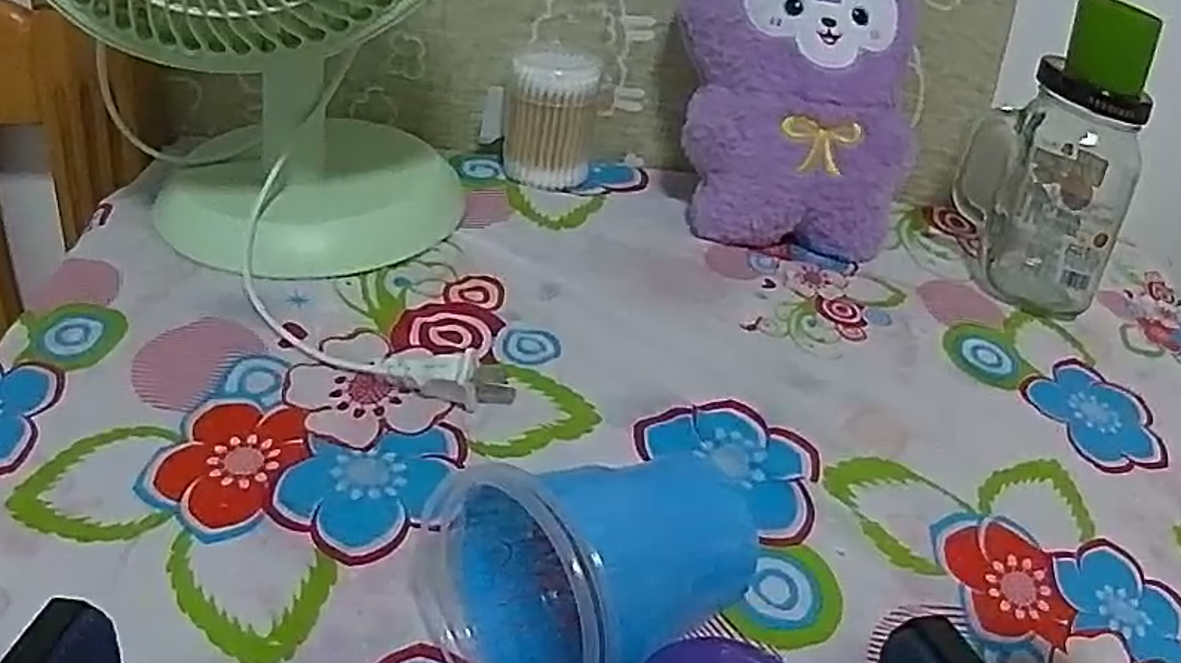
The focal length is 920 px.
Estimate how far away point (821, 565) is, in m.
0.308
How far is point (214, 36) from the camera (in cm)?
35.8
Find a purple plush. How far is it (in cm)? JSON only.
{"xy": [798, 11], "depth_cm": 45.2}
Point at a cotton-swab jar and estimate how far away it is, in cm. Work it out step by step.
Pixel: (552, 85)
Endpoints: (543, 187), (558, 47)
Size in the image = sqrt((558 - 543)^2 + (187 - 47)^2) = 141 px
True size: about 8.6 cm
Depth = focal length * true size / size in the image = 920 * 8.6 / 141 = 56.1 cm
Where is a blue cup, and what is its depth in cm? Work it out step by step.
Pixel: (552, 634)
Endpoints: (453, 658), (692, 455)
Size in the image = sqrt((692 - 453)^2 + (658 - 455)^2) = 314 px
True size: about 9.6 cm
Depth = focal length * true size / size in the image = 920 * 9.6 / 314 = 28.1 cm
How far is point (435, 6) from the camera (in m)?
0.541
